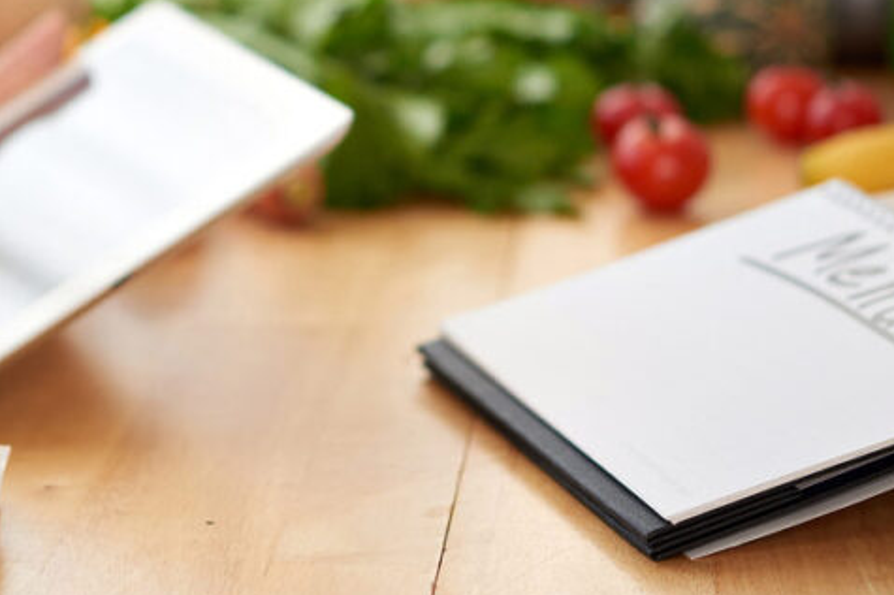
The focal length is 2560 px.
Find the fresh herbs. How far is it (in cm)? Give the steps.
Position in the image: (439, 74)
Edge pixels: (93, 4), (729, 115)
Size in pixels = √((729 - 93)² + (115 - 4)²) = 646 px
Physical size ≈ 31.4 cm
Distance from the camera = focal length · physical size / size in pixels = 2560 · 31.4 / 646 = 124.4 cm
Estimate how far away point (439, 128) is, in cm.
121.0
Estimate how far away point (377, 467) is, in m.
0.93
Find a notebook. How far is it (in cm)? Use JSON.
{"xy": [774, 368], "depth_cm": 90.2}
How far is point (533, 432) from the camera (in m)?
0.92
